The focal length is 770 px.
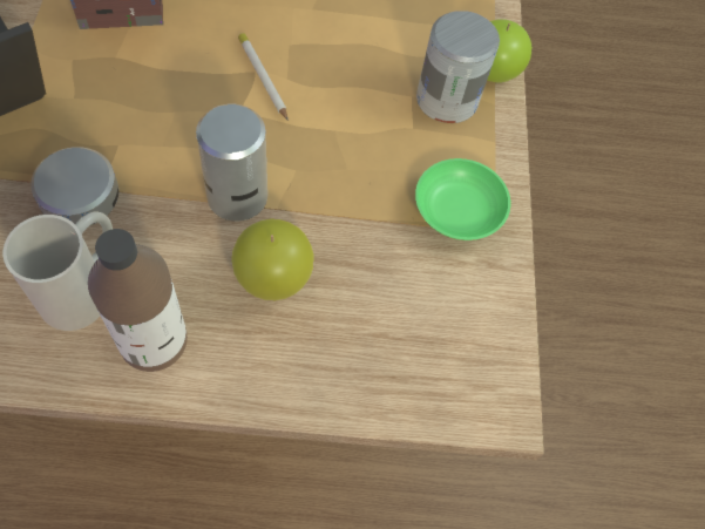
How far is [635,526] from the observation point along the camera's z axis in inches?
51.88

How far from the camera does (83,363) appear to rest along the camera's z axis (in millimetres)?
743

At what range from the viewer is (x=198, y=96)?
0.901 meters

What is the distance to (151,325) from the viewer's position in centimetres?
65.6

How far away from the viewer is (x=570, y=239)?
1.570 meters

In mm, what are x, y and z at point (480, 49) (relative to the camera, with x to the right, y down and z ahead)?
(134, -226, 819)

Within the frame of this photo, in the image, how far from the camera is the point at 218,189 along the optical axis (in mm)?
772

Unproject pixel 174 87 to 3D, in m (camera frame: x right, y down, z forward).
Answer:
(-0.210, -0.209, 0.904)

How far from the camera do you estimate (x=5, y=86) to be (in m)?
0.783

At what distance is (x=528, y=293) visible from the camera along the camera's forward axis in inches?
32.12

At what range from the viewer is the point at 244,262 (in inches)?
28.99

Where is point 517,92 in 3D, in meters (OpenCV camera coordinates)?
(0.200, -0.209, 0.942)
